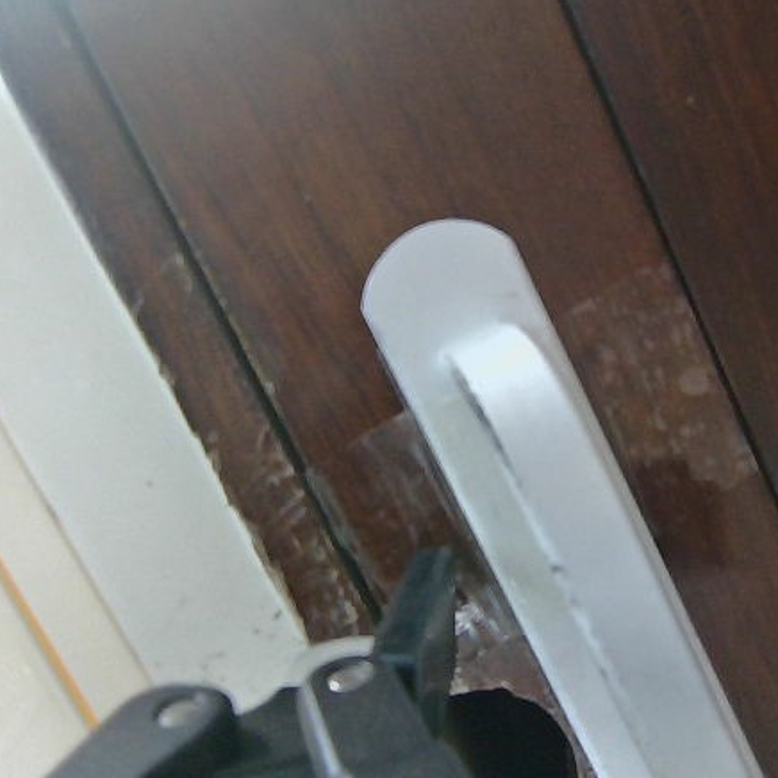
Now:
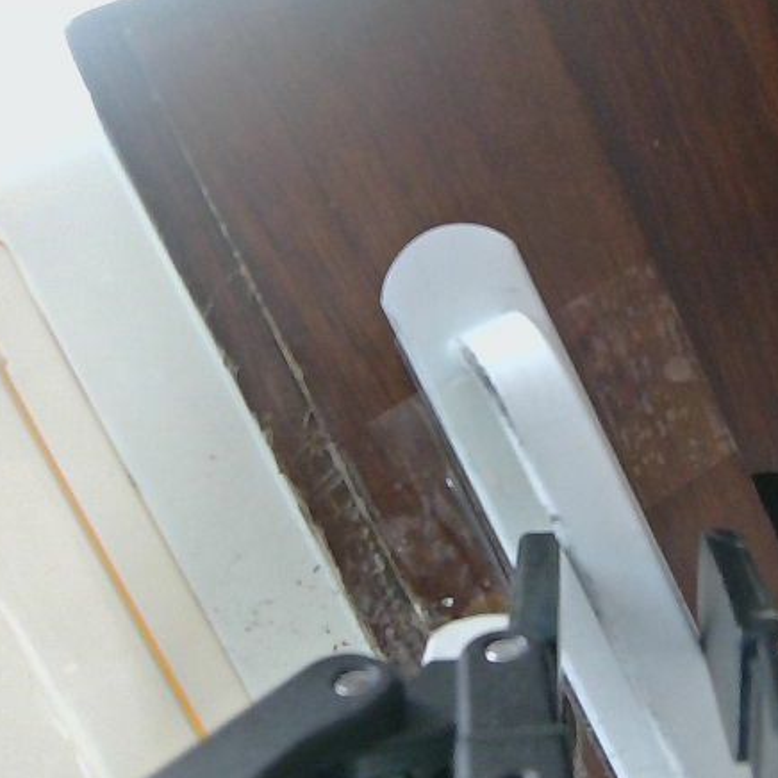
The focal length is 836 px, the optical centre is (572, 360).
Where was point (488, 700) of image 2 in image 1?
on the gripper
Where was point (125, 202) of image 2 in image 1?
[35, 173]
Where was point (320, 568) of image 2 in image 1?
[281, 614]
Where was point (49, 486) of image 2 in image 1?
out of view
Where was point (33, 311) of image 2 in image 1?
out of view
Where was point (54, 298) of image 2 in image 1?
out of view
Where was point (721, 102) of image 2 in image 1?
[770, 50]
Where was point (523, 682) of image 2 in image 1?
on the gripper
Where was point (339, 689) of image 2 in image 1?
on the gripper
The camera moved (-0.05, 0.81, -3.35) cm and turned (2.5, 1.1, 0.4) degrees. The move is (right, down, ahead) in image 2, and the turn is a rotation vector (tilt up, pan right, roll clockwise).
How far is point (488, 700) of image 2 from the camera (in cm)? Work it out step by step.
In image 1: it moves with the camera, so can't triangulate
Depth by eye ≈ 9.4 cm
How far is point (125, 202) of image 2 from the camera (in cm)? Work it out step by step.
In image 1: (35, 173)
Lens distortion: small
With the camera's turn undone = (35, 173) rotated by (-2.5, -1.1, -0.4) degrees = (16, 213)
Parallax in x = 16 - 125 = -109 px
Pixels from centre = 16 - 572 = -556 px
Depth = (focal length × move right - pixels from centre × move ahead) / parallax = (836 × (-0.05) - (-556) × (-3.35)) / (-109) = (-41.8 - 1862.6) / (-109) = -1904.4 / (-109) = 17.5 cm
